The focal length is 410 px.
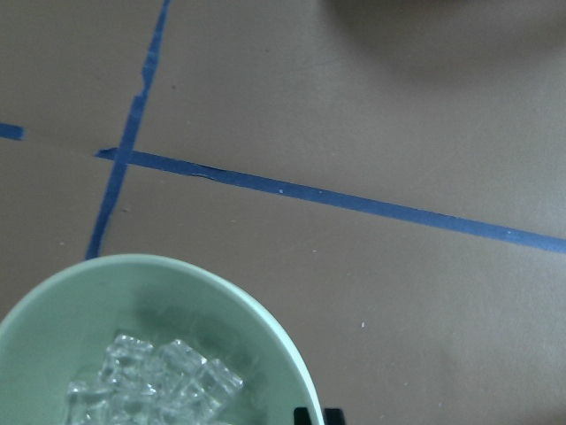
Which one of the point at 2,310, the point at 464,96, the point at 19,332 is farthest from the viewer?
the point at 464,96

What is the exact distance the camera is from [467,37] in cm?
31.6

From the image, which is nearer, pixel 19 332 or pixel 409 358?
pixel 19 332

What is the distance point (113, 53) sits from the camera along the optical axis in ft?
0.99

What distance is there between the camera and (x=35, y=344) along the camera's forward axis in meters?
0.19

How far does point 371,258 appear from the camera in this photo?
0.929 feet

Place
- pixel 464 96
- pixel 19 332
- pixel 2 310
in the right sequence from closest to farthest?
pixel 19 332 → pixel 2 310 → pixel 464 96

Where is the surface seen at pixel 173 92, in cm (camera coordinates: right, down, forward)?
(-8.0, -8.6, 29.7)

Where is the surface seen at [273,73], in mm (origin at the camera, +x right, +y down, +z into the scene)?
(-8, -102, 303)

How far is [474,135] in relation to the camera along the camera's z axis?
0.30 metres

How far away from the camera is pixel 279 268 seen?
27.9 cm

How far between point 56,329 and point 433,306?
228mm

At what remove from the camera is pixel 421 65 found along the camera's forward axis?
12.19 inches

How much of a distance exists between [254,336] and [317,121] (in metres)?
0.16

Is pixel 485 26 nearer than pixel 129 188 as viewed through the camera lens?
No

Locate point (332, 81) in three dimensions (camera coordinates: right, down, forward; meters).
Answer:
(0.036, -0.097, 0.304)

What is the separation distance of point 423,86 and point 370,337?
0.19m

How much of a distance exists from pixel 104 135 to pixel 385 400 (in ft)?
0.86

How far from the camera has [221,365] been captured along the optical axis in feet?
0.67

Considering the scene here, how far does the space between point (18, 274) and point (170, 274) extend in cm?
14.1

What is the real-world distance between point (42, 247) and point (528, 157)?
35.0cm

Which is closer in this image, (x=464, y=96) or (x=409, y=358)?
(x=409, y=358)

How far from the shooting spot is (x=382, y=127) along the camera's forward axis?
0.982 feet
